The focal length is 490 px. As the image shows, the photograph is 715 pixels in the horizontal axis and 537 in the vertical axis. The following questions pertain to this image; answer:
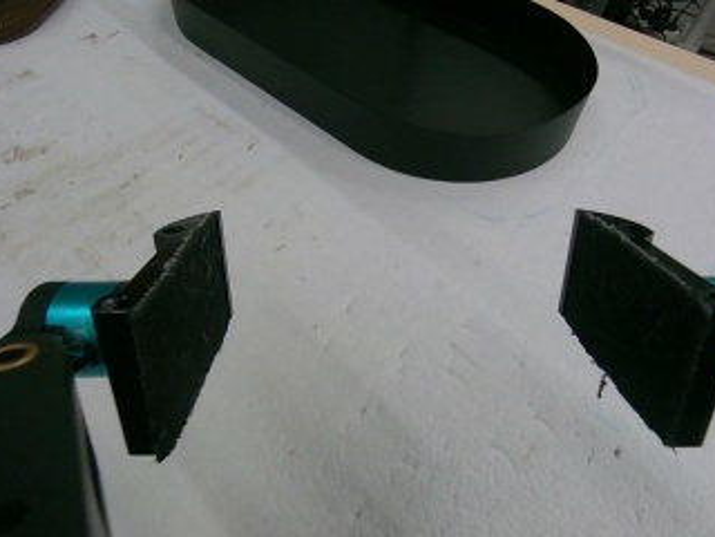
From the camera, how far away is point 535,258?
21.4 centimetres

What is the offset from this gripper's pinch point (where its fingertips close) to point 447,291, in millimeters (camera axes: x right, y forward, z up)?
(29, 89, -3)

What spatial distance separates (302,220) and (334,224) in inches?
0.57

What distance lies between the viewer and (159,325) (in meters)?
0.079

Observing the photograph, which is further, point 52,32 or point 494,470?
point 52,32

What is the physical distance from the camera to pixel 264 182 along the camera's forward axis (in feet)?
0.778

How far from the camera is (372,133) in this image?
0.777 ft

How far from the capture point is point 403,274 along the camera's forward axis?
0.206m

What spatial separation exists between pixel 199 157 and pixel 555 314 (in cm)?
18.3

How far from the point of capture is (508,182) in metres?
0.243

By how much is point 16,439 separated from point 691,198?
0.283 m

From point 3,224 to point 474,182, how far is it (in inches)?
8.64

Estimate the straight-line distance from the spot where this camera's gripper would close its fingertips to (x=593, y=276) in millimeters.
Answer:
42

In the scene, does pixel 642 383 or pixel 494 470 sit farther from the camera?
pixel 494 470

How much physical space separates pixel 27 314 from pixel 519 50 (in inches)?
12.38

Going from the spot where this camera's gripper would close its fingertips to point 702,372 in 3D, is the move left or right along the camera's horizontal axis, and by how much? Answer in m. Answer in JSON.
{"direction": "right", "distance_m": 0.046}

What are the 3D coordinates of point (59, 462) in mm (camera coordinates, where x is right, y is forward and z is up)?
(-32, 52, -21)

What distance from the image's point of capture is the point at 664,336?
0.267ft

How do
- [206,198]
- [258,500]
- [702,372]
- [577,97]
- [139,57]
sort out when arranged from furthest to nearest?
[139,57], [577,97], [206,198], [258,500], [702,372]

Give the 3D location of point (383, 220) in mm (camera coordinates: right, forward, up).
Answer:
(12, 224, 22)

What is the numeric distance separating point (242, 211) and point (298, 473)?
12.0cm

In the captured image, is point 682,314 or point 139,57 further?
point 139,57

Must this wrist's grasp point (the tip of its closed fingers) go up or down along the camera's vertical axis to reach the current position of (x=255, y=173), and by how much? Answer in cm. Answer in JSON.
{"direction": "up", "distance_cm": 5.3}

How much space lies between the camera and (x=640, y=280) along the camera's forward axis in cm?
8.7

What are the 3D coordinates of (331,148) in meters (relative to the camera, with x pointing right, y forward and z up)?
(-0.013, 0.254, 0.062)

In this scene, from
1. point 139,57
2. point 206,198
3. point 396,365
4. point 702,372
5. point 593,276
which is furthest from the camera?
point 139,57

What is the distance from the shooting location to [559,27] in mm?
284
